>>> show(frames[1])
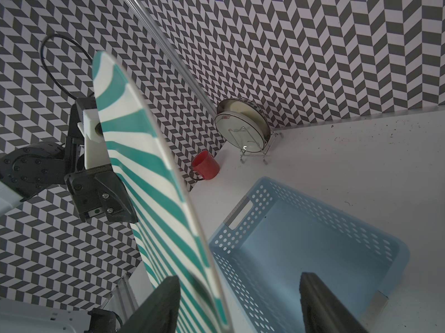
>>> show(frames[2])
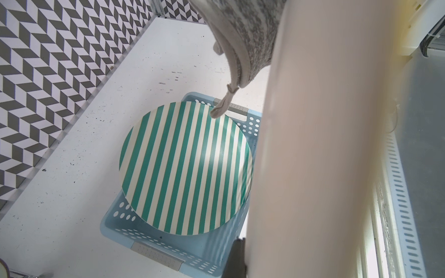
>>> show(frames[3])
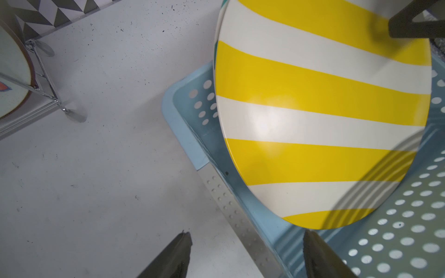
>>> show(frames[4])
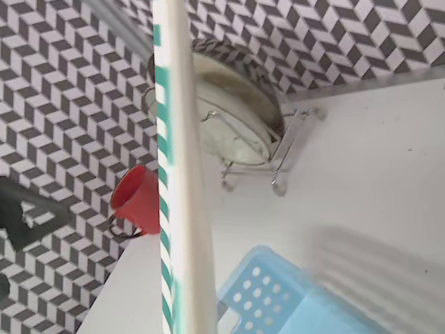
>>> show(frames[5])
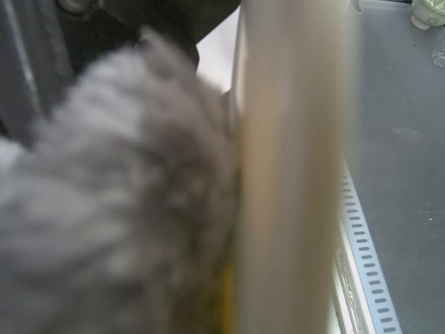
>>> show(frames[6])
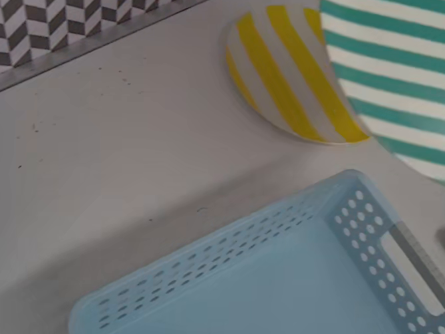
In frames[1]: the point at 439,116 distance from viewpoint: 38 cm
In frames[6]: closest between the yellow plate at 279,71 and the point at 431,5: the point at 431,5
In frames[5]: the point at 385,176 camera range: 43 cm
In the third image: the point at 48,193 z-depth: 18 cm
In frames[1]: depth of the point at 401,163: 36 cm
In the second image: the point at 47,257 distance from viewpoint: 34 cm
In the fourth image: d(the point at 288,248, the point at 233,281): 9 cm
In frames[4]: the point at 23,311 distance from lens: 74 cm
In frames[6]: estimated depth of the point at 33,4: 49 cm
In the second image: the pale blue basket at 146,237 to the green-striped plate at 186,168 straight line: 14 cm
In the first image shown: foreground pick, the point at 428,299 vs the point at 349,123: the point at 428,299
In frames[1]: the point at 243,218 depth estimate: 45 cm
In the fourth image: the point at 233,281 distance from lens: 44 cm
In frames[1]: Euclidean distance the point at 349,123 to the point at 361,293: 38 cm
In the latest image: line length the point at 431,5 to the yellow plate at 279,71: 34 cm
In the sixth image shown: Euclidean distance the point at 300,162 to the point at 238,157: 8 cm
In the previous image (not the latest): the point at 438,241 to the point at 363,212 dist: 12 cm
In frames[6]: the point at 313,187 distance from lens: 43 cm
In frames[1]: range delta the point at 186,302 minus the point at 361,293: -16 cm
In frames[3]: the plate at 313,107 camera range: 15 cm
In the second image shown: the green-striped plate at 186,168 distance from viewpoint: 32 cm
